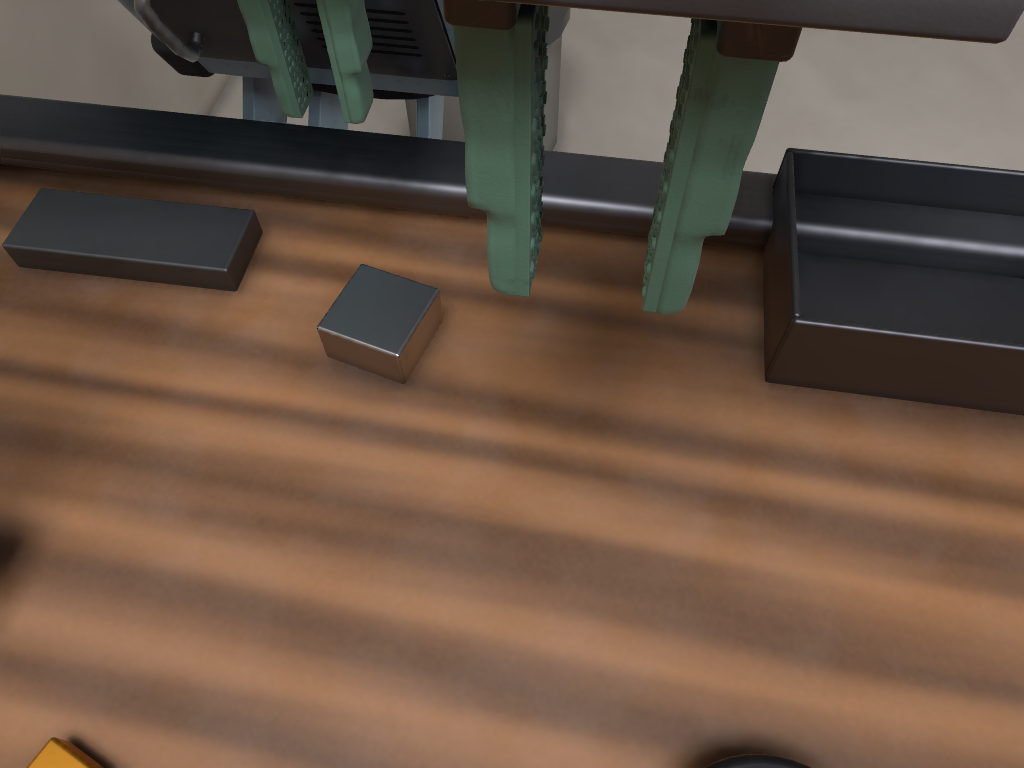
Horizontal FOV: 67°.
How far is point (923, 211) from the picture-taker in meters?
0.453

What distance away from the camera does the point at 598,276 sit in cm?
46.2

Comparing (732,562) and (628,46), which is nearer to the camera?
(732,562)

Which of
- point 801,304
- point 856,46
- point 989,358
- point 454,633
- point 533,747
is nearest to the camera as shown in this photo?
point 533,747

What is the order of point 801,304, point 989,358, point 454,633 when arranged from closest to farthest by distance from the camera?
point 454,633 < point 989,358 < point 801,304

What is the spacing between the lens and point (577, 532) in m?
0.374

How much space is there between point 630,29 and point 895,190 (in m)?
1.887

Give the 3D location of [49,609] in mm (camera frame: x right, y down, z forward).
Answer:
(-214, 104, 356)

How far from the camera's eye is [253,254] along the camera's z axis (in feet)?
1.555

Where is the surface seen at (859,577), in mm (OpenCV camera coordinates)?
(162, 90, 360)

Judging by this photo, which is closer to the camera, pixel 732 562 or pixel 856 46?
pixel 732 562

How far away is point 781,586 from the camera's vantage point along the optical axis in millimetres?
358

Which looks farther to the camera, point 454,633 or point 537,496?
point 537,496

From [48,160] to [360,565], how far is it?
355 mm

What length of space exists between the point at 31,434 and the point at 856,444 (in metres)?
0.432

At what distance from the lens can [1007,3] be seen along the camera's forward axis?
104mm

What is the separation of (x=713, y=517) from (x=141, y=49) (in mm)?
1730

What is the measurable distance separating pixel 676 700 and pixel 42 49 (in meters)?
1.555

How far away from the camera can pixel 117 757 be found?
0.322 metres

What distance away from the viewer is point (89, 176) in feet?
1.689

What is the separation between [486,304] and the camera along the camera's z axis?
451 millimetres

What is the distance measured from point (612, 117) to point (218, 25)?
140.9 cm

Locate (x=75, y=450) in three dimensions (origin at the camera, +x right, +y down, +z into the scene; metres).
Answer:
(-0.227, 0.035, 0.401)
